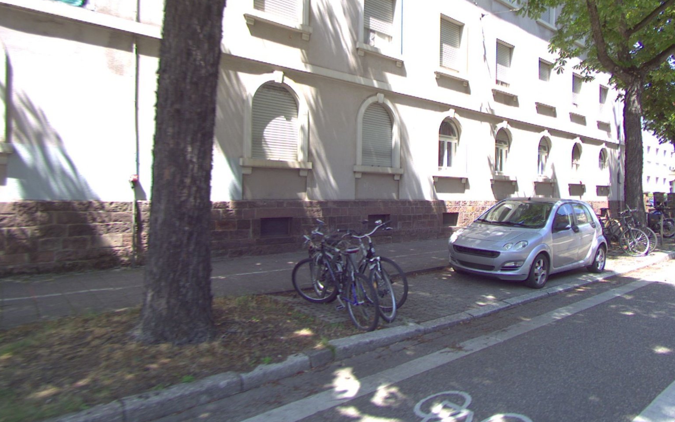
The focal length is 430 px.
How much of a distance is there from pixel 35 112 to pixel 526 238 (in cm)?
798

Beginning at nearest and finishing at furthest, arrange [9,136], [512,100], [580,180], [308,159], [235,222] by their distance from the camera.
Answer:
[9,136] → [235,222] → [308,159] → [512,100] → [580,180]

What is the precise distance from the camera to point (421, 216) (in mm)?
12341

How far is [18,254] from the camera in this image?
6.78 m

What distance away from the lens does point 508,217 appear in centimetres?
900

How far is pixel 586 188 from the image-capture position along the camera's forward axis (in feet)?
63.4

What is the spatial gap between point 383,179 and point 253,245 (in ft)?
13.4

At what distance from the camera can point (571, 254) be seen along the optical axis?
7.73 m

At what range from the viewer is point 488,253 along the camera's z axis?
7.15 metres

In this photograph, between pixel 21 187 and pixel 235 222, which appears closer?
pixel 21 187

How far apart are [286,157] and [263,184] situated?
846 mm

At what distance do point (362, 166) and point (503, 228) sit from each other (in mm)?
4388

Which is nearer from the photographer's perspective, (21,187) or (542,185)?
(21,187)

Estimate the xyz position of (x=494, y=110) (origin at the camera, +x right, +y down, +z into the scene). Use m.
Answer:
(5.35, -3.31, 14.46)

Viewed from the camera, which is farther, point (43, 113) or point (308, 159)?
point (308, 159)

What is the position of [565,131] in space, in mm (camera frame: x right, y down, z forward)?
(9702, -3259, 17921)

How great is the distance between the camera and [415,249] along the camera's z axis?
10.5m

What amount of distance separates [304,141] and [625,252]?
8543mm

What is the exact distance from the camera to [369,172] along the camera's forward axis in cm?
1120

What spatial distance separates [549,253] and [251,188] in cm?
585

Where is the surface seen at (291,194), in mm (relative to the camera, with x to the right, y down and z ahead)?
(-1042, -357, 9794)

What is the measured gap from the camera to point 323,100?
1017 cm

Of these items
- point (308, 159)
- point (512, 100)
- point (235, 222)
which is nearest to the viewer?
point (235, 222)
